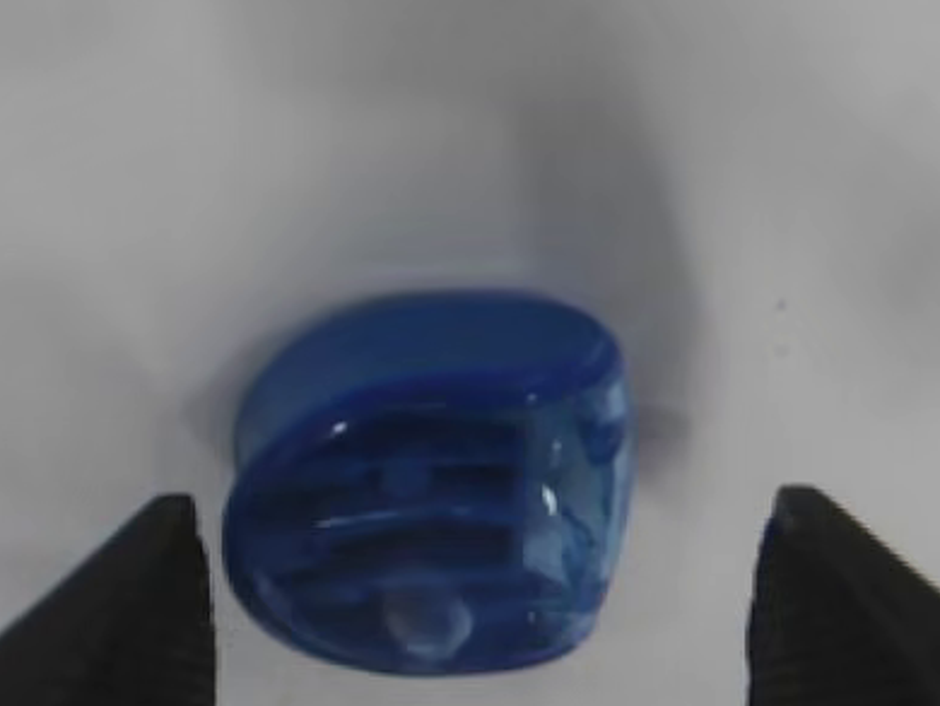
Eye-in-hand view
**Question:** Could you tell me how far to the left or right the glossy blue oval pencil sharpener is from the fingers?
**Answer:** The lateral move that lines the hand up with the glossy blue oval pencil sharpener is 0.5 centimeters left.

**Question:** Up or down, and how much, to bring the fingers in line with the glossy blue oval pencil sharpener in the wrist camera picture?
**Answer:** In the eye-in-hand camera, the up/down gap between the gripper's aim and the glossy blue oval pencil sharpener is 0.7 centimeters up.

